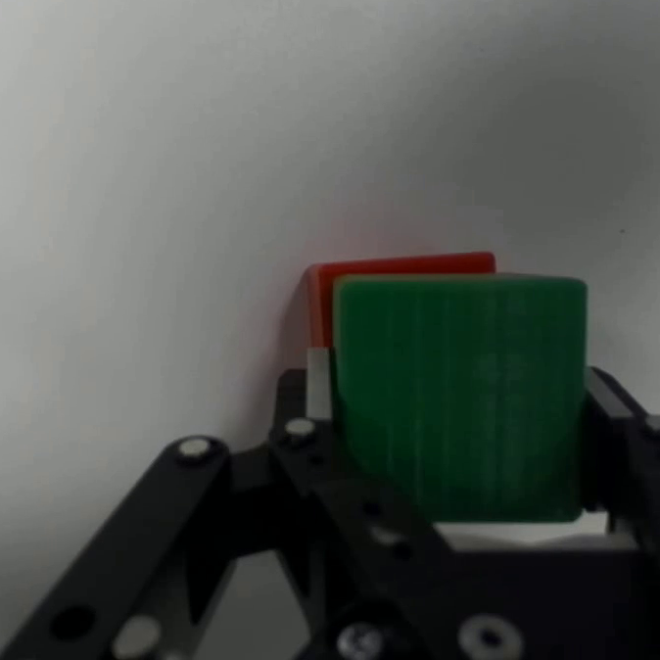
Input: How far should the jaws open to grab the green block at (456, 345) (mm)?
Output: 50 millimetres.
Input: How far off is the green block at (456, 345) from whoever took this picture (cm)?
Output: 14 centimetres.
